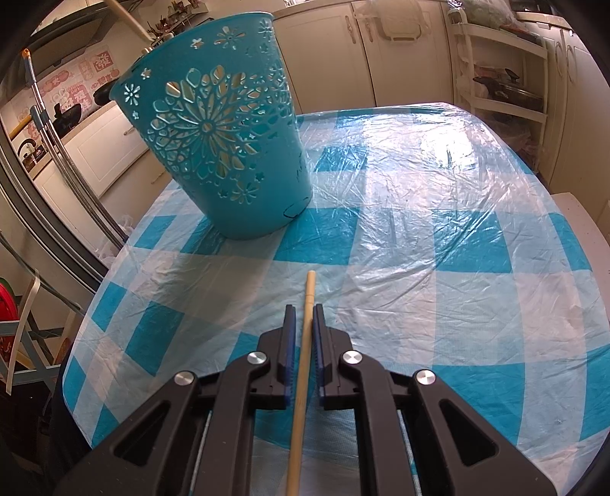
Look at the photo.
Figure out whether the tablecloth seen at (438, 237) or the spot at (389, 389) is nearer the camera.
Answer:
the spot at (389, 389)
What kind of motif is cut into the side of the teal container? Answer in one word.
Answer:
Floral
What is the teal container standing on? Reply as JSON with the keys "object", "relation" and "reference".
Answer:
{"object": "teal container", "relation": "on", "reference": "tablecloth"}
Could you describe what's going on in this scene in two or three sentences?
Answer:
A black two-fingered gripper is positioned around a thin wooden stick above a table in what looks like a kitchen. A teal container with cut-out decorations stands on the covered table. Pale cabinets and a shelf unit can be seen in the background.
Is the chopstick seen at (302, 366) or the spot at (381, 213) the nearer one?
Answer:
the chopstick seen at (302, 366)
